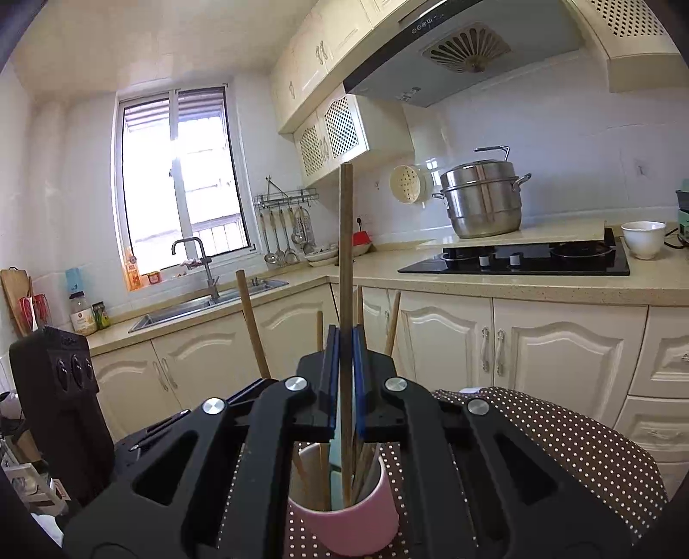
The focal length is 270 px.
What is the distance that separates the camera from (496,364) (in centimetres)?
59.3

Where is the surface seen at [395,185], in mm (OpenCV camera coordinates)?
(289, -465, 1460)

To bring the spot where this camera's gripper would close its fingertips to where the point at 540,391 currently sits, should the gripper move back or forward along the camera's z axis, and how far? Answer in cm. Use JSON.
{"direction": "forward", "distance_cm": 35.1}

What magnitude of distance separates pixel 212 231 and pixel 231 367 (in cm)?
96.5

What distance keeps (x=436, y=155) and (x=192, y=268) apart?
4.795 feet

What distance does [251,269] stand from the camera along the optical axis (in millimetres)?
1613

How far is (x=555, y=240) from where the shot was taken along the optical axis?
515mm

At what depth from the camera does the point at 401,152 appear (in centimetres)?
130.1

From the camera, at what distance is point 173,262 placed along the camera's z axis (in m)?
1.429

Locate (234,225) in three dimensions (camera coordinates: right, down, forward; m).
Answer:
(-0.746, -0.275, 1.666)

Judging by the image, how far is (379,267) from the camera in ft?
3.753

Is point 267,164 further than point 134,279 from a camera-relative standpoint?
Yes

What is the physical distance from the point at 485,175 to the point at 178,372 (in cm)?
134.2

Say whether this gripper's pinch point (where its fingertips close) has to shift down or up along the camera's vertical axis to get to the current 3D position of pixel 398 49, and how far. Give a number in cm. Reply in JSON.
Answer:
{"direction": "up", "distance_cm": 74.0}

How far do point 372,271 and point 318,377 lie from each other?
3.304 feet

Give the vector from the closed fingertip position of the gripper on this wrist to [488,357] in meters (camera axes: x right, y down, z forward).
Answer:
(0.387, 0.212, 0.484)

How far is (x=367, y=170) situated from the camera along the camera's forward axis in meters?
1.610

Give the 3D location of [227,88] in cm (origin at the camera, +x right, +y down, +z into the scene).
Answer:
(-89.7, -134.6, 153.5)

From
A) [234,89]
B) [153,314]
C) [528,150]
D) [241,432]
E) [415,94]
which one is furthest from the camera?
[234,89]

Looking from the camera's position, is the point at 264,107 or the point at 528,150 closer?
the point at 528,150

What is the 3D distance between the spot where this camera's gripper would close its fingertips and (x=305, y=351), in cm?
113.1

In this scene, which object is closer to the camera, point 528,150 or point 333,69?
point 528,150

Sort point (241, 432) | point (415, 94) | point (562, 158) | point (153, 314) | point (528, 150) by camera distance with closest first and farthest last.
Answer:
point (241, 432) → point (562, 158) → point (528, 150) → point (415, 94) → point (153, 314)

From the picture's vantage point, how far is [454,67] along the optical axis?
2.523 ft

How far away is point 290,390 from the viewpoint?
7.2 cm

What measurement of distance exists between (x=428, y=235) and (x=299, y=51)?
1366 mm

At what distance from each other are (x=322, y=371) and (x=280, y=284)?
3.988ft
